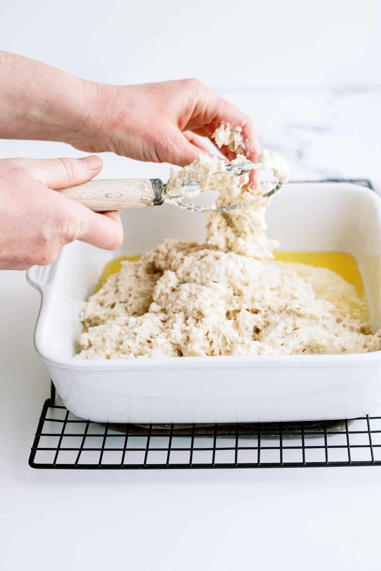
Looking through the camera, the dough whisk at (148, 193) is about 75.3 cm away.
